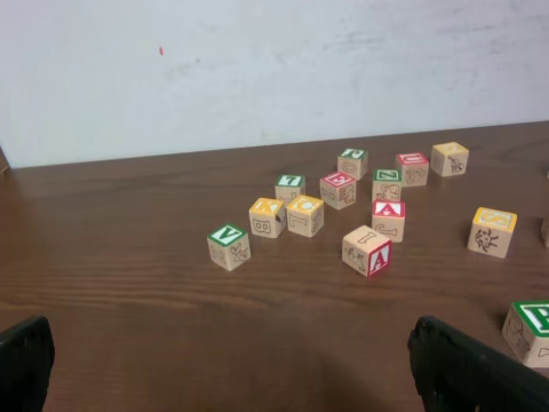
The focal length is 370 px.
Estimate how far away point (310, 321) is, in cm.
29.8
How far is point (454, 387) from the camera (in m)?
0.073
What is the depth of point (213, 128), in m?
0.619
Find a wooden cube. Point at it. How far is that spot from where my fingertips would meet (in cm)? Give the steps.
Where the fingertips would meet: at (224, 338), depth ≈ 9.5 cm
Wooden cube: at (543, 332), depth ≈ 22.7 cm
Ahead = object depth - fingertip depth = 22.7 - 9.5 = 13.2 cm
Right of the fingertips ≈ 19.6 cm
Down from the fingertips ≈ 4.4 cm
Distance = √(ahead² + right² + down²) = √(13.2² + 19.6² + 4.4²) = 24.0 cm
